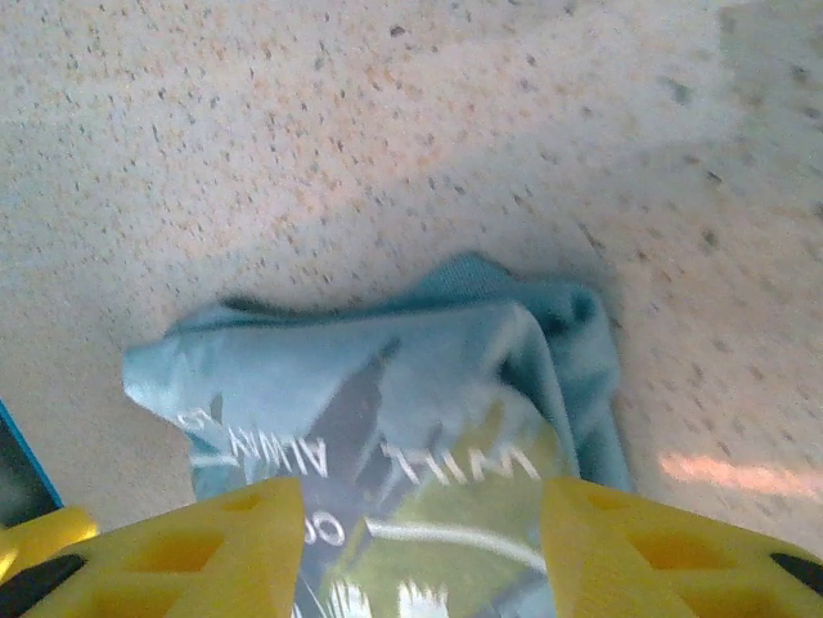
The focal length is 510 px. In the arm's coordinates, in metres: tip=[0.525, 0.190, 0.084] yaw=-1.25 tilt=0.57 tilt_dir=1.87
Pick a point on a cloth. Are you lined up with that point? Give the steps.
Cloth: pixel (421, 411)
Where the gripper would land: (493, 412)
Error right in the picture ≈ -0.017 m
Error up in the picture ≈ -0.005 m
Picture right, in the arm's axes = (cos(yaw), sin(yaw)) = (cos(-1.25), sin(-1.25)) = (0.315, -0.949)
Picture up, in the arm's axes = (-sin(yaw), cos(yaw)) = (0.949, 0.315)
Move = error right · picture right + error up · picture up = -0.017 · (0.315, -0.949) + (-0.005) · (0.949, 0.315) = (-0.010, 0.015) m
Target = tip + move = (0.525, 0.190) + (-0.010, 0.015) = (0.515, 0.205) m
Distance to move = √((-0.010)² + 0.015²) = 0.018 m
Lined up (within 0.02 m)? 0.018 < 0.02, so yes
